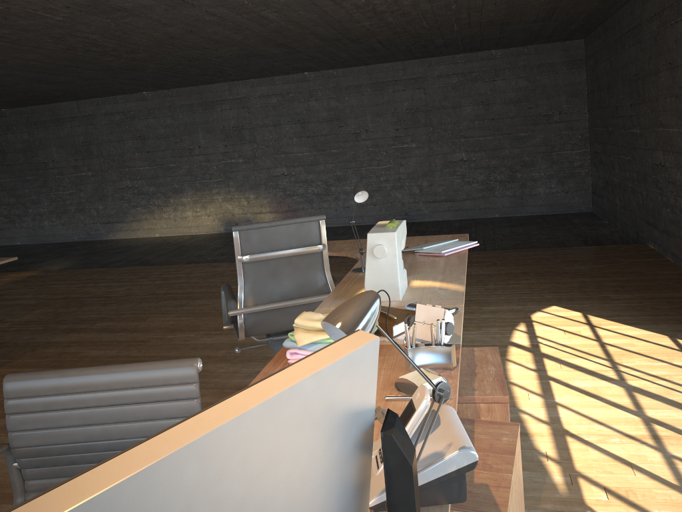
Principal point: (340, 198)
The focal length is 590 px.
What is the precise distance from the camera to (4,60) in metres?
6.21

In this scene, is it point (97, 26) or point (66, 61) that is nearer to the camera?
point (97, 26)

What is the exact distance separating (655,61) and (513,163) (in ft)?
12.6

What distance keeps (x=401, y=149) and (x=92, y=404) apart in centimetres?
837

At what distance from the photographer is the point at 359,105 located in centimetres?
962

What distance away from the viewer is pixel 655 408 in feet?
8.89

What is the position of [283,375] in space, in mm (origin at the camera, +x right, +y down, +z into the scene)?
(-58, 179, 596)

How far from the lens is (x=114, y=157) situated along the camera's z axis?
10.7 metres

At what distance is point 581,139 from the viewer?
8922mm

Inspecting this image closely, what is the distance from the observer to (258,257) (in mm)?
2690

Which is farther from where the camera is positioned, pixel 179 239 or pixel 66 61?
pixel 179 239

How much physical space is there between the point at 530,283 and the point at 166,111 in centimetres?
748

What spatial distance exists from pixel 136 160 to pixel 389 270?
30.6ft

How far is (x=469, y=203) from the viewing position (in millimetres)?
9404

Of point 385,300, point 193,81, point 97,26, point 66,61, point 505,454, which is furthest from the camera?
point 193,81

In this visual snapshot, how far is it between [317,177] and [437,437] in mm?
8933

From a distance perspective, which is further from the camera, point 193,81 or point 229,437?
point 193,81

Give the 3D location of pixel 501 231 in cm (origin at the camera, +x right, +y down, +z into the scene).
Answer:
(221, 44, 807)

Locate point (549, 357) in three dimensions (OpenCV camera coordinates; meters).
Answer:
(1.21, 0.92, 3.41)

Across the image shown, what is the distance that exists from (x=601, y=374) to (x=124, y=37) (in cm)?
490

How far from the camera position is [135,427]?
1429 millimetres

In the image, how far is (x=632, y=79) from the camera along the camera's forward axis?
624cm

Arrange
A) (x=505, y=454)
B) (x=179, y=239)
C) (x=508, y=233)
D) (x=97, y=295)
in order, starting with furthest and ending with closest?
(x=179, y=239), (x=508, y=233), (x=97, y=295), (x=505, y=454)
